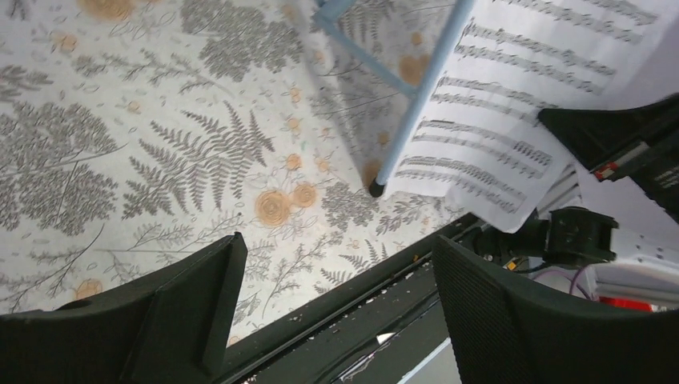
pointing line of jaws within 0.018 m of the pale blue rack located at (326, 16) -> no
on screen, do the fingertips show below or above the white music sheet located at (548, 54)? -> below
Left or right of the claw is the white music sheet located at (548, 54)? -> right
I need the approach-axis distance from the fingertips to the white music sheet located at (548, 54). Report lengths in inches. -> 9.6
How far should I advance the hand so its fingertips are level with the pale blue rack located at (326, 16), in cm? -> 29.5
